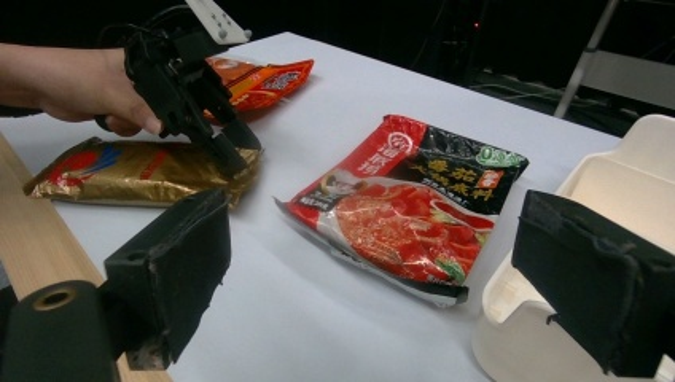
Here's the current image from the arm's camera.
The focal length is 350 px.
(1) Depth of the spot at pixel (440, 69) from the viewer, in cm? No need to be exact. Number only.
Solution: 171
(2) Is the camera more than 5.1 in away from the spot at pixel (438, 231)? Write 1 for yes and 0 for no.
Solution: 1
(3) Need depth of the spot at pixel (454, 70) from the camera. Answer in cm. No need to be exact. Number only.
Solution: 184
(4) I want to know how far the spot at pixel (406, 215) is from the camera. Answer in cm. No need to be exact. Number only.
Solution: 25
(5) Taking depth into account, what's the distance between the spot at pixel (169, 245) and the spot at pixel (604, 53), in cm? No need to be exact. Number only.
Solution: 180
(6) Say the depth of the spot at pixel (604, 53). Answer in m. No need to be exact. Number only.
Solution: 1.38
